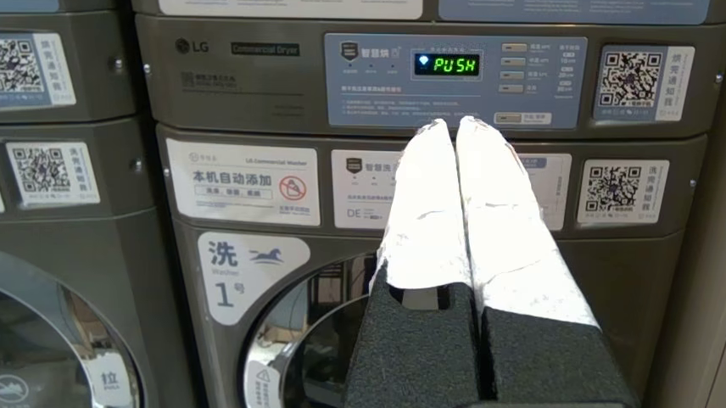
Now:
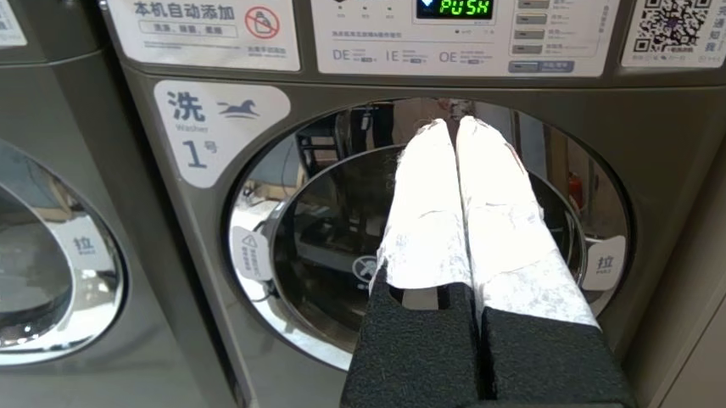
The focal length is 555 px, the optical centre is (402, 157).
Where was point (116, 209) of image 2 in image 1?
[145, 346]
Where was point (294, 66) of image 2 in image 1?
[315, 222]
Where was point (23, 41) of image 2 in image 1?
[97, 199]
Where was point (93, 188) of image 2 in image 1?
[128, 326]
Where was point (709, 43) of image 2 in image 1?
[644, 204]
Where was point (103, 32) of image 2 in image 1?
[162, 193]
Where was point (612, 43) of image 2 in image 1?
[568, 204]
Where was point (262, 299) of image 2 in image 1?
out of view
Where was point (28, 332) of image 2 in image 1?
out of view
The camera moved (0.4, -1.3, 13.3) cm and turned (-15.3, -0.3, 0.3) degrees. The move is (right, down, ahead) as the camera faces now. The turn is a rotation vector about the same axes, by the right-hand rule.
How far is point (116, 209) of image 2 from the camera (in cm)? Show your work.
Match in image 1: (145, 346)
Lens distortion: small
Without the rotation = (145, 346) rotated by (15.3, 0.3, -0.3) degrees = (162, 192)
Shift in x = 162 - 116 = 46 px
Pixels from centre = 162 - 402 = -240 px
Depth = (focal length * move right - pixels from centre * move ahead) / shift = (555 * 0.4 - (-240) * 13.3) / 46 = (222 - (-3192)) / 46 = 3414 / 46 = 74.2 cm
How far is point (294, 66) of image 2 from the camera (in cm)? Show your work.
Match in image 1: (315, 222)
Lens distortion: small
Without the rotation = (315, 222) rotated by (15.3, 0.3, -0.3) degrees = (318, 73)
Shift in x = 318 - 294 = 24 px
Pixels from centre = 318 - 402 = -84 px
Depth = (focal length * move right - pixels from centre * move ahead) / shift = (555 * 0.4 - (-84) * 13.3) / 24 = (222 - (-1117.2)) / 24 = 1339.2 / 24 = 55.8 cm
